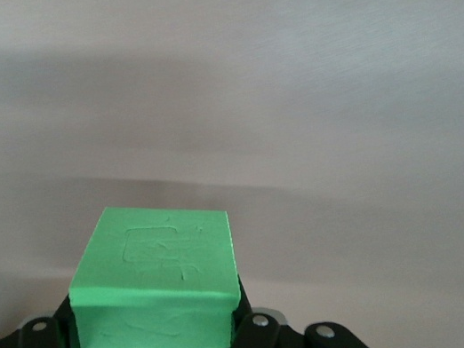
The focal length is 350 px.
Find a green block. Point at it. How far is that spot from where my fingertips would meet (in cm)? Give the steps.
Where the fingertips would meet: at (159, 288), depth ≈ 16.4 cm
Green block: at (155, 295), depth ≈ 11.9 cm
Forward = object depth − fingertip depth = 11.9 − 16.4 = -4.5 cm
Right of the fingertips ≈ 0.2 cm
Down from the fingertips ≈ -1.4 cm
Straight-line distance = √(forward² + right² + down²) = √((-4.5)² + 0.2² + (-1.4)²) = 4.7 cm
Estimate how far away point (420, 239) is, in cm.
23.4
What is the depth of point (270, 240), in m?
0.239
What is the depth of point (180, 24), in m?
0.203
